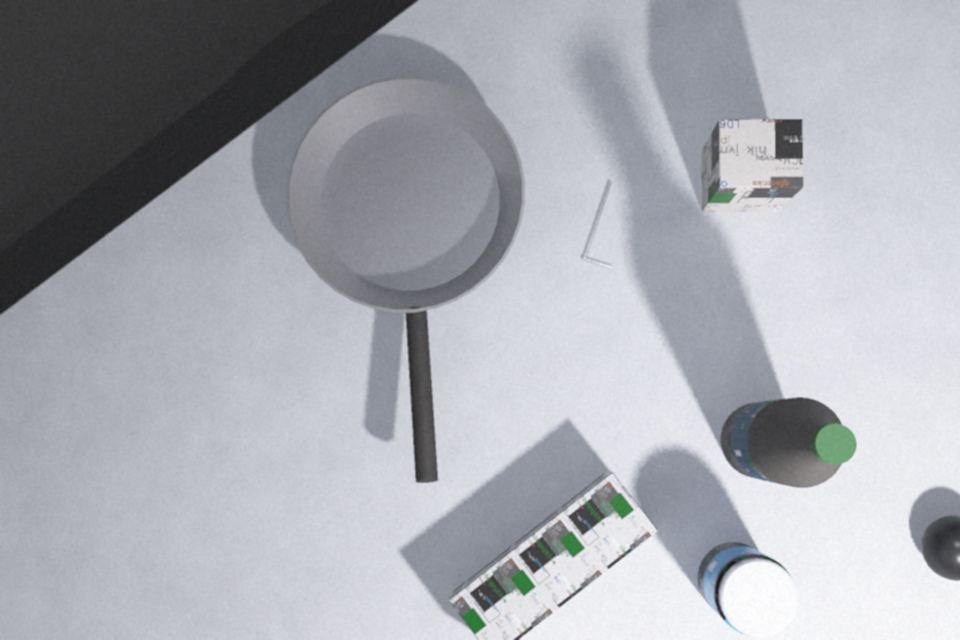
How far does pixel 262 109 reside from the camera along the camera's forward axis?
4.530 ft

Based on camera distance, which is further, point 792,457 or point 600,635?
point 600,635

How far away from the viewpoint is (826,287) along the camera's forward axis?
115.0 centimetres

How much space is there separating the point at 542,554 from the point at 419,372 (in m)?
0.21

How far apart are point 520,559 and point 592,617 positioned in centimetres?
11.8

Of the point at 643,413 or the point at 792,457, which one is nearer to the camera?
the point at 792,457

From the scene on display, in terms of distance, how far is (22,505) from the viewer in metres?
1.17

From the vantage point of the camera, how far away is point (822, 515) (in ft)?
3.70

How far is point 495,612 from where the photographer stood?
1.07 meters

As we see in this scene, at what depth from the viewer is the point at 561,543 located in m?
1.07

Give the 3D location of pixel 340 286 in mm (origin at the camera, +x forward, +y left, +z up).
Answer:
(1137, 139, 33)

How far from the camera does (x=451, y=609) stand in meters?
1.14

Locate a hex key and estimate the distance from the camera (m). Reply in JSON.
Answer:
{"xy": [594, 230], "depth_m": 1.165}

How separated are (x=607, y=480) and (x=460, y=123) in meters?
0.40

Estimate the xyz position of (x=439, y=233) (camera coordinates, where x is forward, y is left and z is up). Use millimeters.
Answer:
(1172, 42, 89)

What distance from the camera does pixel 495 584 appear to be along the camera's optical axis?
3.512 feet

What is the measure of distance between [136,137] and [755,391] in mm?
704

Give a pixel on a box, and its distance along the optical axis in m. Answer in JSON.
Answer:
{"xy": [553, 561], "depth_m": 1.070}
